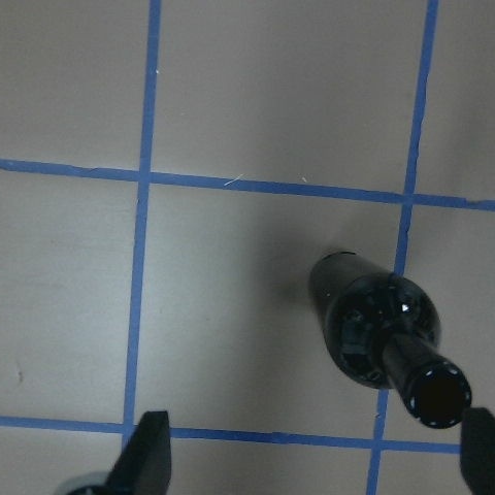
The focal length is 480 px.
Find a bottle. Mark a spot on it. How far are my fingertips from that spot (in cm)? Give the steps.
Where the fingertips would meet: at (311, 420), depth ≈ 16.0 cm
Bottle: at (378, 319), depth ≈ 27.6 cm
Forward = object depth − fingertip depth = 27.6 − 16.0 = 11.6 cm
Right of the fingertips ≈ 4.7 cm
Down from the fingertips ≈ -1.7 cm
Total distance = √(forward² + right² + down²) = √(11.6² + 4.7² + (-1.7)²) = 12.6 cm
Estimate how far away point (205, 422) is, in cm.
45.8
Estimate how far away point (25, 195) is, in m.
0.428
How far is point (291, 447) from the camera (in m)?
0.464
